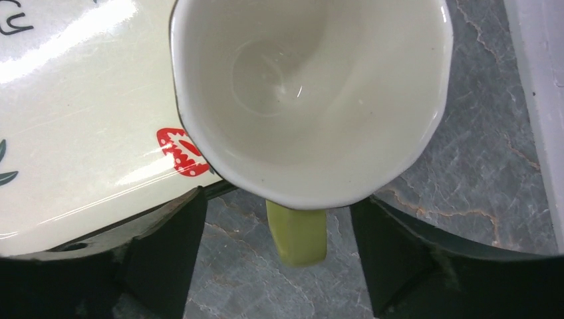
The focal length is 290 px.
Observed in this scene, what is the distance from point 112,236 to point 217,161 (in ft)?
0.129

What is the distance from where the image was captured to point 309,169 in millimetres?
108

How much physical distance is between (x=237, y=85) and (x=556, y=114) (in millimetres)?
269

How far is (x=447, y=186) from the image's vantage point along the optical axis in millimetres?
243

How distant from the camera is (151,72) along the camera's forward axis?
0.567 feet

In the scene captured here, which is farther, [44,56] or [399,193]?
[399,193]

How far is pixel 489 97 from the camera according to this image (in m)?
0.230

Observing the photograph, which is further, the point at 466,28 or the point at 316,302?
the point at 316,302

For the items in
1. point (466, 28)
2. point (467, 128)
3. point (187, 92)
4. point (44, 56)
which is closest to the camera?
point (187, 92)

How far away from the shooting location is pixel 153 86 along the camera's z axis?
0.175 metres

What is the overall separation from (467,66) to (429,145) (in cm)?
6.6

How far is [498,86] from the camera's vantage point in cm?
22.9

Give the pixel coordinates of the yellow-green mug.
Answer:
(312, 94)

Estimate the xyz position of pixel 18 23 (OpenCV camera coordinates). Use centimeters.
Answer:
(-14.1, -7.4, 15.4)

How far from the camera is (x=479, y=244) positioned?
0.080 m

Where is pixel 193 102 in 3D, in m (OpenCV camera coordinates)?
(-0.022, -0.015, 0.074)

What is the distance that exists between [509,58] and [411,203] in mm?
138

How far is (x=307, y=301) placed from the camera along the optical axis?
9.54 inches
